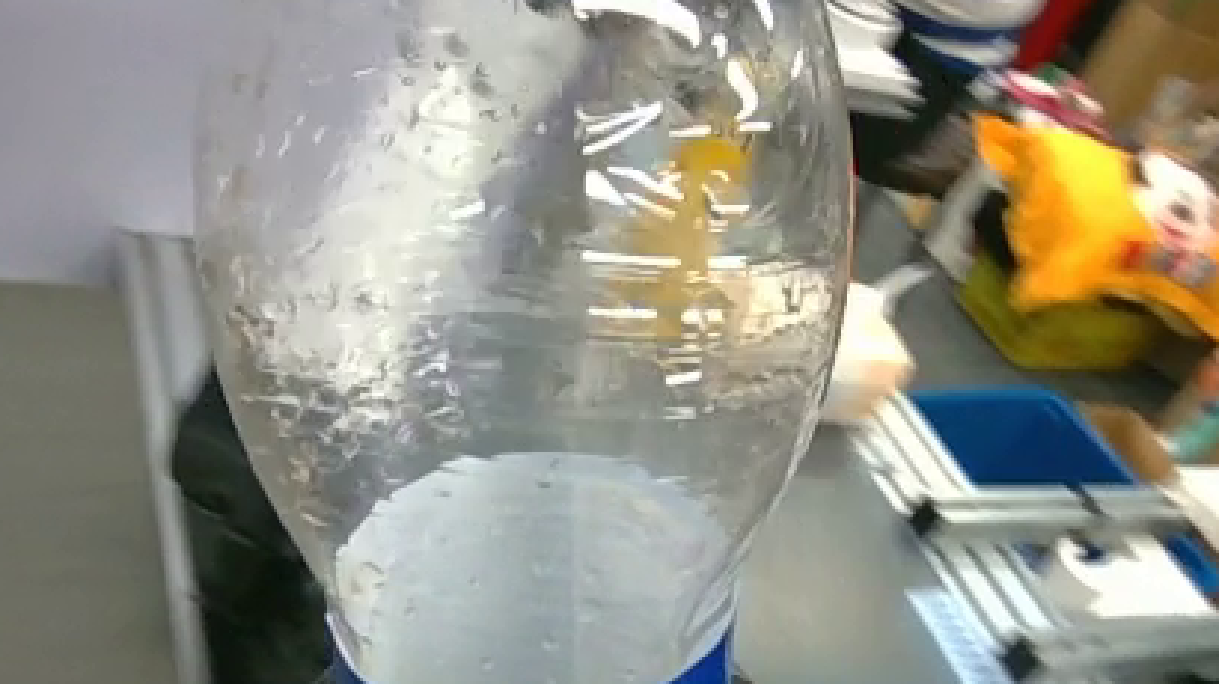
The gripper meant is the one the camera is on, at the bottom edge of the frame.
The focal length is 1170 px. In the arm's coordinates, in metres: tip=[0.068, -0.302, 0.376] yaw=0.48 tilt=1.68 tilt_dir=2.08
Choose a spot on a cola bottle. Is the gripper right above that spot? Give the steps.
Cola bottle: at (524, 156)
Where the gripper would land: (537, 666)
Offset right in the image ≈ -0.020 m
Offset up in the image ≈ -0.012 m, after correcting for the viewing angle (in raw pixels, the point is above the landing spot)
Image right, in the arm's axes = (cos(yaw), sin(yaw)) = (cos(0.48), sin(0.48)) = (0.887, 0.462)
Image up, in the arm's axes = (-sin(yaw), cos(yaw)) = (-0.462, 0.887)
Move = offset right · image right + offset up · image up = -0.020 · (0.887, 0.462) + (-0.012) · (-0.462, 0.887) = (-0.012, -0.020) m
New position = tip + move = (0.068, -0.302) + (-0.012, -0.020) = (0.056, -0.322) m
Distance to move = √((-0.012)² + (-0.020)²) = 0.023 m
Lined up (within 0.02 m)? 0.023 ≥ 0.02, so no
